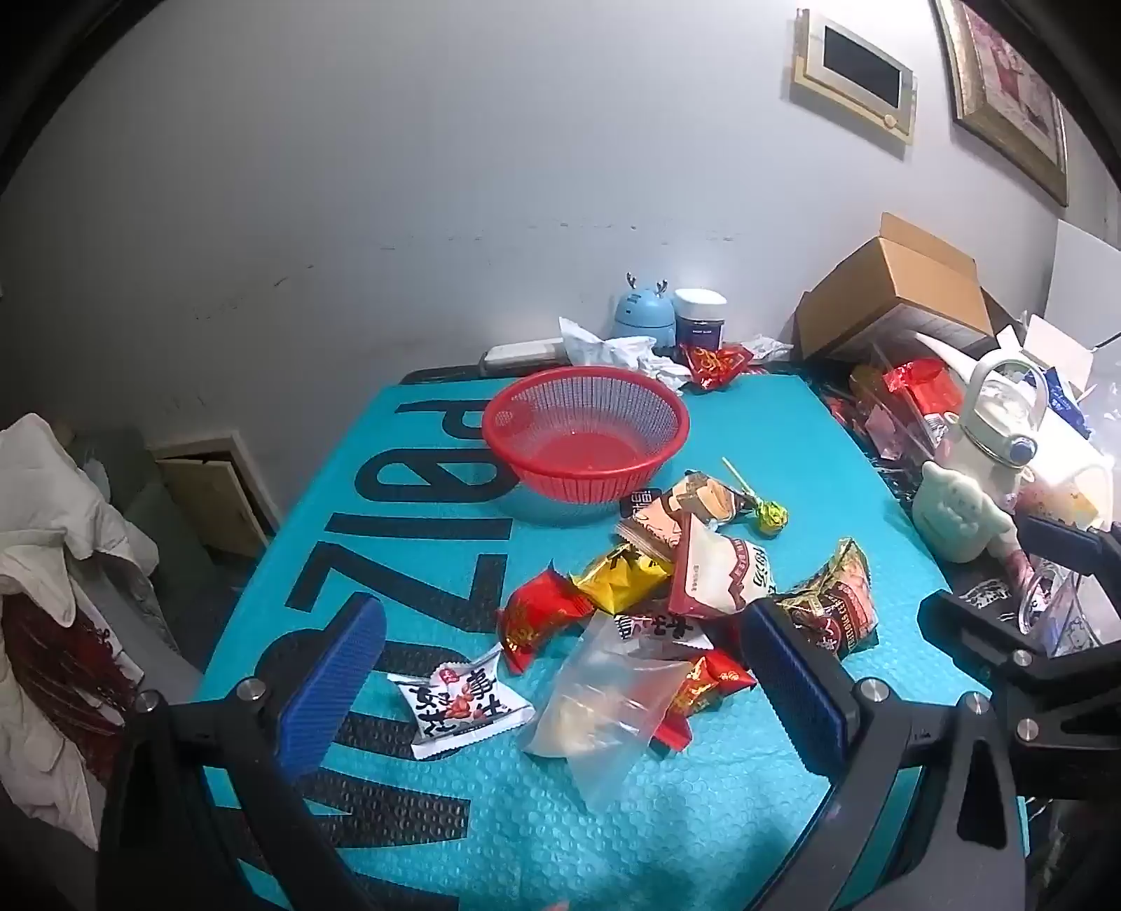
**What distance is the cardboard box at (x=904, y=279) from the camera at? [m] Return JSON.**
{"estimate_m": 0.34}

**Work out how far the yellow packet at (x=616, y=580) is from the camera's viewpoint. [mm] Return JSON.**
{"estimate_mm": 242}

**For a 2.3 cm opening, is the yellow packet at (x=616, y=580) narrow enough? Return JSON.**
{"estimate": false}

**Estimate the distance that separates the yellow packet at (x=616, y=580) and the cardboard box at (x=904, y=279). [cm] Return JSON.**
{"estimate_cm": 48}

